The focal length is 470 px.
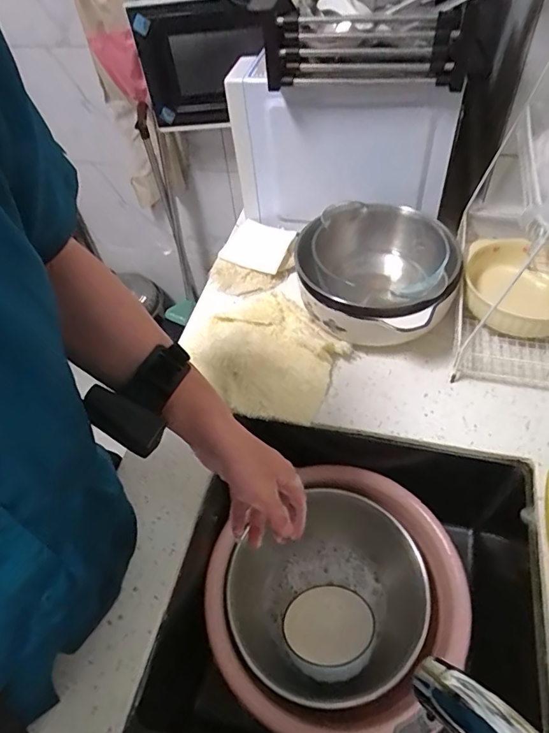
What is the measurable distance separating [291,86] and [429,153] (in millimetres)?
213

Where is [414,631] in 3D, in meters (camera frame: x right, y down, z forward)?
(0.165, 0.312, 0.555)

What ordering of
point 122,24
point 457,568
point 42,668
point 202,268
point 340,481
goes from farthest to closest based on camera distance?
point 202,268 → point 122,24 → point 340,481 → point 457,568 → point 42,668

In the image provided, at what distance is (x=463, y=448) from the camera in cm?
56.7

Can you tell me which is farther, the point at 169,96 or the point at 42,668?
the point at 169,96

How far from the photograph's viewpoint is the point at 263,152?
0.733 metres

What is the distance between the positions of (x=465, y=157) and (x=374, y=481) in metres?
0.662

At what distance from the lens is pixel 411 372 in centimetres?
64.2

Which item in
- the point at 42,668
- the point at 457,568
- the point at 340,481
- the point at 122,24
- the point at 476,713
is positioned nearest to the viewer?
the point at 476,713

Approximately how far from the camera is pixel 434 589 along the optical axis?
578 mm

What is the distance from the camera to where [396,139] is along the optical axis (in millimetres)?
670

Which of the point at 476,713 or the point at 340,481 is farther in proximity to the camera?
the point at 340,481

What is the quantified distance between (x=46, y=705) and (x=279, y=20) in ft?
2.489

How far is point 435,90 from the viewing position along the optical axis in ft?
1.916

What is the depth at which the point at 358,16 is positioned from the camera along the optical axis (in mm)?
578

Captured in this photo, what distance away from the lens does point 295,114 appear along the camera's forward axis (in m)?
0.671

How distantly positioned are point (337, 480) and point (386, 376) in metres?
0.159

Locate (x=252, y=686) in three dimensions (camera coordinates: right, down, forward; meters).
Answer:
(-0.024, 0.354, 0.522)

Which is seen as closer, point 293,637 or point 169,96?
point 293,637

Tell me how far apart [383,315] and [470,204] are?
0.320 m

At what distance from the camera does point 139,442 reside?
0.385m

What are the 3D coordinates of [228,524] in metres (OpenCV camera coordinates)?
(-0.058, 0.199, 0.594)

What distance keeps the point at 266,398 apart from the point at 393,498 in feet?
0.706
